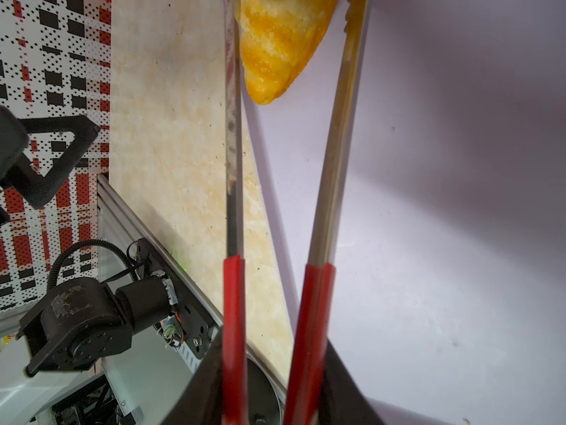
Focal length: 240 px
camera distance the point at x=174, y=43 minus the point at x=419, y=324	0.107 m.
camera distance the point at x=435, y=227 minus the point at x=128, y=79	-0.201 m.
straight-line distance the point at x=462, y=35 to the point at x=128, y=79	0.408 m.
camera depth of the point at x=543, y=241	0.121 m.
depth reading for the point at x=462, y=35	0.124 m.
